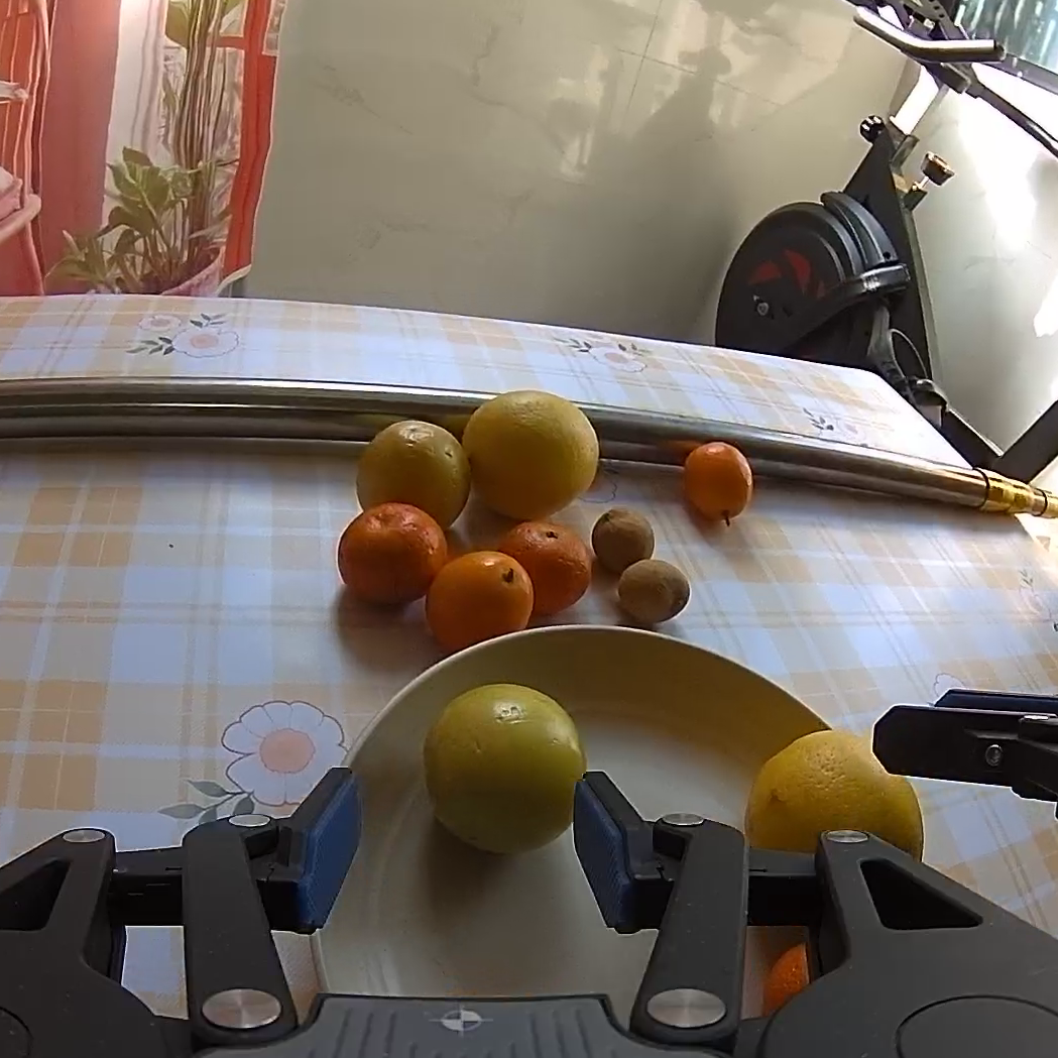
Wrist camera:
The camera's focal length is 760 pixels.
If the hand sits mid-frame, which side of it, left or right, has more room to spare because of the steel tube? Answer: right
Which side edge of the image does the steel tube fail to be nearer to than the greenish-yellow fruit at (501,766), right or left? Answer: right
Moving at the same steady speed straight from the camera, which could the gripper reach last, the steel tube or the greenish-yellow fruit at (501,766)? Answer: the steel tube
